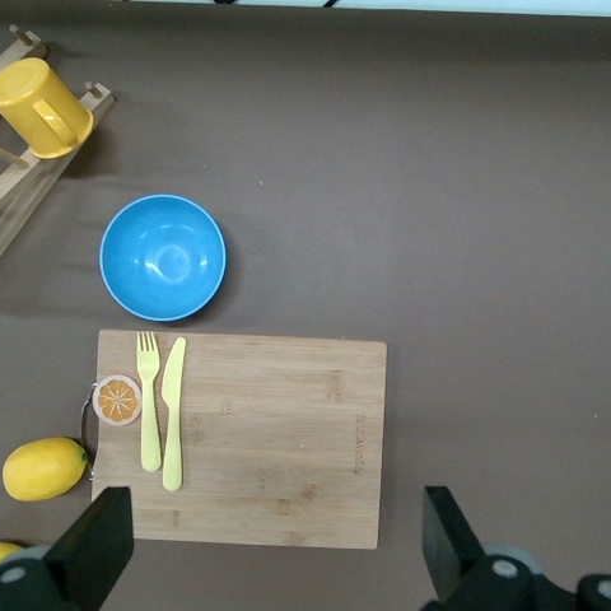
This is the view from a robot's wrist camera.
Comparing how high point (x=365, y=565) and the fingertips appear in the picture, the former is lower.
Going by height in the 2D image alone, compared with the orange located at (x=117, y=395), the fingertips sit lower.
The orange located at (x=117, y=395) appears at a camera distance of 56 cm.
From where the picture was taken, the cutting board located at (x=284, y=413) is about 56 cm away.
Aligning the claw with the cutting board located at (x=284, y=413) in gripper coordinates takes 2 cm to the left and 9 cm down.
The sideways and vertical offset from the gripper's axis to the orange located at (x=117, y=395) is 21 cm to the left and 7 cm down.
